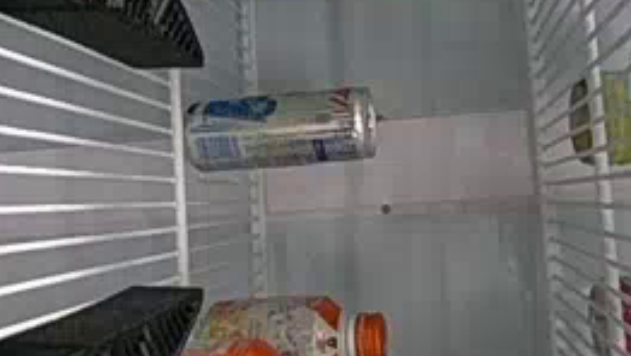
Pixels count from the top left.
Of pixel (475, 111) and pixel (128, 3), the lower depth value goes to pixel (128, 3).
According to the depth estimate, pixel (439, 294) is 50.1 centimetres from the camera.
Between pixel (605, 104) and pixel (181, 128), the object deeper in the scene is pixel (181, 128).
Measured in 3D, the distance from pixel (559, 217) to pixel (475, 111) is 12.8 centimetres.
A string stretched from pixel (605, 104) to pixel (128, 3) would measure 28.5 centimetres.
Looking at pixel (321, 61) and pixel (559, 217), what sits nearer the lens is pixel (559, 217).
